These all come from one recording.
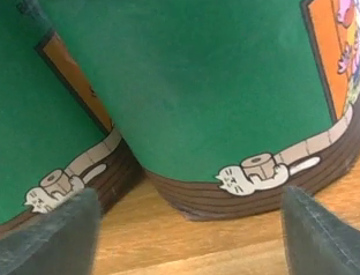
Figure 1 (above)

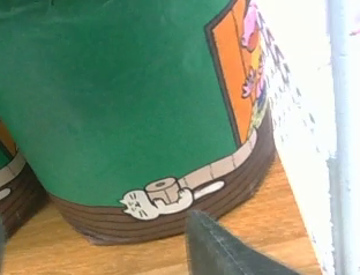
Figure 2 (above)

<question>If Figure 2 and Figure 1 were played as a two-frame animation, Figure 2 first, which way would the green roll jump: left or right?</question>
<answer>Right.</answer>
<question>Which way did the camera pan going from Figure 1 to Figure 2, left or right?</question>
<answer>Right.</answer>
